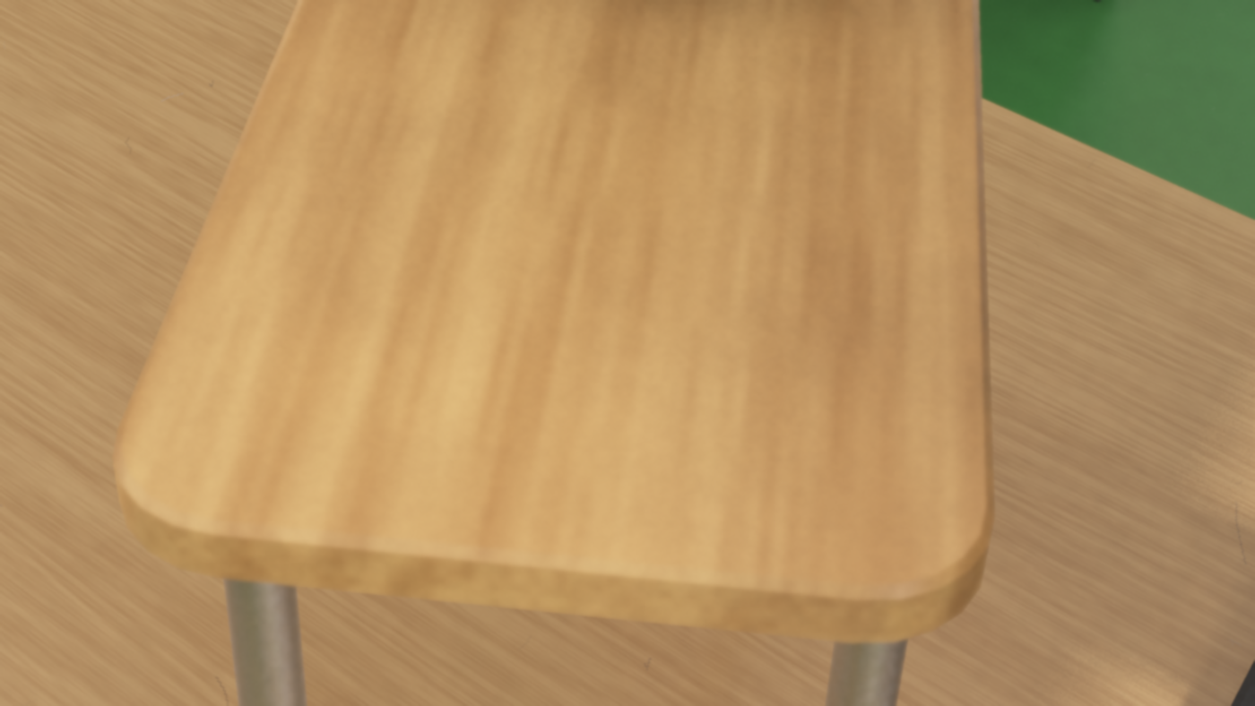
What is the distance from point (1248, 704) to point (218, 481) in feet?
1.026

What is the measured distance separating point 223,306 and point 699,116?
6.5cm

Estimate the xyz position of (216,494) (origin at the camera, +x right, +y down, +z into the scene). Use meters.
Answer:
(-0.040, 0.014, 0.214)

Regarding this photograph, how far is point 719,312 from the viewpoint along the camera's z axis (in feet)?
0.782

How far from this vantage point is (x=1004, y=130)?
64.9 centimetres

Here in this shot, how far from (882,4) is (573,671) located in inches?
9.09

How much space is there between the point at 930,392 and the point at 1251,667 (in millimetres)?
278

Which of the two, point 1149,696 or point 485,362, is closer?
point 485,362

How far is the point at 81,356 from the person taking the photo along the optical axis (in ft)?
1.828

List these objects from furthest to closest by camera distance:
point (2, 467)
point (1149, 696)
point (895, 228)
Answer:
point (2, 467)
point (1149, 696)
point (895, 228)

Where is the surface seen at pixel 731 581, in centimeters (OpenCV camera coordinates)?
(1.0, 2.2, 20.9)

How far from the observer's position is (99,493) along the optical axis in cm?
52.0

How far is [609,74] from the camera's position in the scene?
27.3 centimetres

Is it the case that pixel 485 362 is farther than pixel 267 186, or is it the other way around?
pixel 267 186

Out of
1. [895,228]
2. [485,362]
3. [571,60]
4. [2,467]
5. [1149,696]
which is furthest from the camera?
[2,467]

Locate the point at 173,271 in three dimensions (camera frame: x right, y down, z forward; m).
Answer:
(-0.121, -0.022, 0.585)

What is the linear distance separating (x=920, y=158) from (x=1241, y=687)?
0.830 feet

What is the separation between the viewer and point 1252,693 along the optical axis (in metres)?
0.471

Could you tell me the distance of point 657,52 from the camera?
0.277 meters

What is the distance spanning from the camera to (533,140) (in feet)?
0.859

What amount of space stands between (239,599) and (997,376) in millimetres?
343

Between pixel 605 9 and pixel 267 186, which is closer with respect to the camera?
pixel 267 186

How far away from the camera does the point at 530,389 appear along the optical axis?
0.228m
